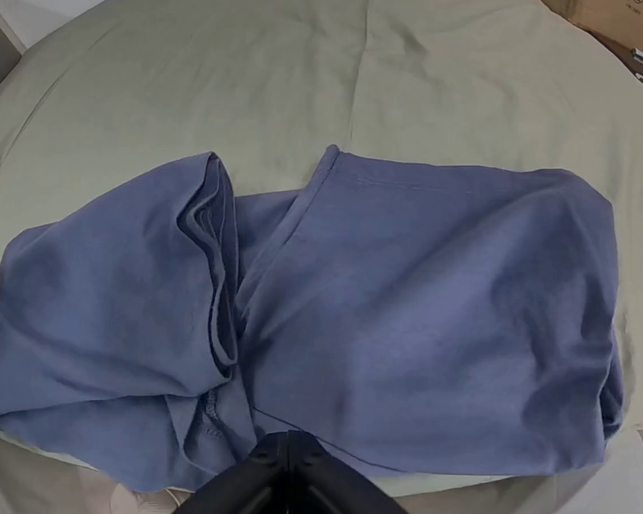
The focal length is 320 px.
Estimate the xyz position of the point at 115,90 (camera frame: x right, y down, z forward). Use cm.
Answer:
(-23.8, -21.3, 30.6)

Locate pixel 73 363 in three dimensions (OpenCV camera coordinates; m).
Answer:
(-0.134, 0.054, 0.132)

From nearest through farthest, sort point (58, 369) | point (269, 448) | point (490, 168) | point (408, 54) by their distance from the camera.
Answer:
point (269, 448) → point (58, 369) → point (490, 168) → point (408, 54)

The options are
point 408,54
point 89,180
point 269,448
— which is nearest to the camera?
point 269,448

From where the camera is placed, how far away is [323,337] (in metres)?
0.159

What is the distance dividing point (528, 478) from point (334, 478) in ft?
0.533

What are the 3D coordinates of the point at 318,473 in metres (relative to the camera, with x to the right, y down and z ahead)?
(0.001, 0.054, 0.068)

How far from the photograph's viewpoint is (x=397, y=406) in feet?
0.469

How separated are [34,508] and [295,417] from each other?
34.3 centimetres

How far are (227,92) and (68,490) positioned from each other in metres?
0.467

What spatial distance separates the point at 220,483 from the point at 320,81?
29.0 cm

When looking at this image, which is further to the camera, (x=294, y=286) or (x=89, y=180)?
(x=89, y=180)

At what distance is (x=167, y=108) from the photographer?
10.53 inches

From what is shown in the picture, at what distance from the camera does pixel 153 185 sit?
16.8 cm

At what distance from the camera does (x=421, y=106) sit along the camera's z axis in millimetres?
241

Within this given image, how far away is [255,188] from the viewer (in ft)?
0.693

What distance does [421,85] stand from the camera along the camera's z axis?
0.254 m

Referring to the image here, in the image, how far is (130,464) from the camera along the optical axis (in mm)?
121

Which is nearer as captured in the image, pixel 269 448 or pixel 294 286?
pixel 269 448

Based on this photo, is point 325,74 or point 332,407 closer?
point 332,407

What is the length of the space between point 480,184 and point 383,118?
90 millimetres

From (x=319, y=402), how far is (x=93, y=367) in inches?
4.77

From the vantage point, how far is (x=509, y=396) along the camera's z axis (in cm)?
14.4
